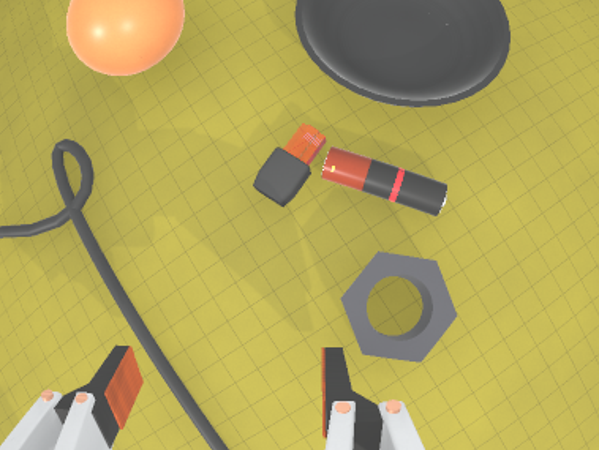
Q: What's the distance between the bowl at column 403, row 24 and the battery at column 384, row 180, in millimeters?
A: approx. 85 mm
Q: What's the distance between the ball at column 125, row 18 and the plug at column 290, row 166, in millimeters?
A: approx. 95 mm
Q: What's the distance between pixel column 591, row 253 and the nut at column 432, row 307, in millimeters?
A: approx. 89 mm
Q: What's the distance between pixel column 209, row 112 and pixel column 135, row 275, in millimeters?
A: approx. 82 mm
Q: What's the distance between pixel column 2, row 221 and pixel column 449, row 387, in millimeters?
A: approx. 243 mm
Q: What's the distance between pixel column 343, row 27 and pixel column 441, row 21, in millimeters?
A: approx. 48 mm
